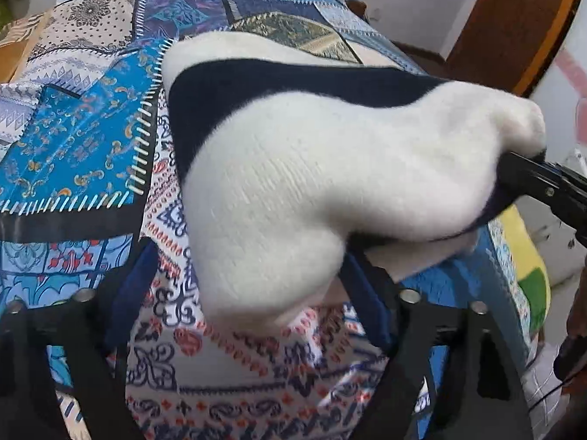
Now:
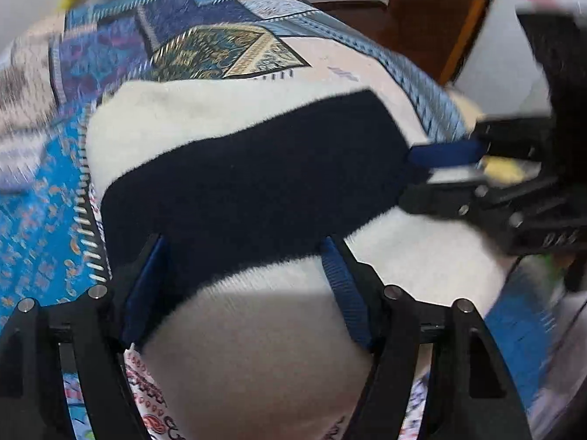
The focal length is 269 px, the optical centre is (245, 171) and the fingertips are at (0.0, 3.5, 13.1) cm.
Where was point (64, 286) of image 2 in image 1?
[104, 160]
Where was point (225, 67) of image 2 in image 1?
[297, 43]
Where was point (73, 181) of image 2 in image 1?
[142, 86]
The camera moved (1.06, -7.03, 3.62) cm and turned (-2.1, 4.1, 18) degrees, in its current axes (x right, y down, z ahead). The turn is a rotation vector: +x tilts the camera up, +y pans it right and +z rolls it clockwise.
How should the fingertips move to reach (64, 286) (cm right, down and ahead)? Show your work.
Same point in image 1: (104, 160)
Lens distortion: too large to triangulate
Estimated depth ~ 16.9 cm
Right of the camera ~ -14.9 cm
Down from the camera ~ 9.5 cm
From the fingertips = (right, down, depth) - fingertips = (-14.9, 9.5, 16.9) - (0.0, 3.5, 13.1) = (-14.9, 6.0, 3.8) cm
If I closed now, would that point be between the fingertips? no
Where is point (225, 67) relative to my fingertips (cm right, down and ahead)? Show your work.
Same point in image 1: (297, 43)
Lens distortion: too large to triangulate
Estimated depth ~ 26.1 cm
Right of the camera ~ -2.1 cm
Down from the camera ~ -10.7 cm
From the fingertips = (right, down, depth) - fingertips = (-2.1, -10.7, 26.1) - (0.0, 3.5, 13.1) = (-2.1, -14.2, 13.0) cm
If I closed now, would that point be between the fingertips? no
